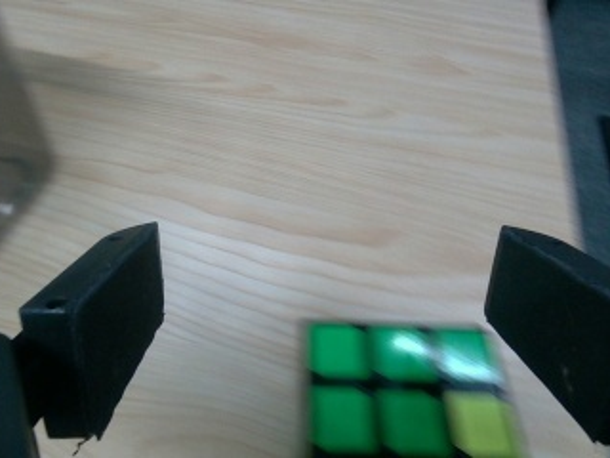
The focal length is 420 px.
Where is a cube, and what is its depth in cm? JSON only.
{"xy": [405, 395], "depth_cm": 11.1}
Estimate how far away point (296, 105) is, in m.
0.271
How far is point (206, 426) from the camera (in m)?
0.157
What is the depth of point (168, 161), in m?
0.239
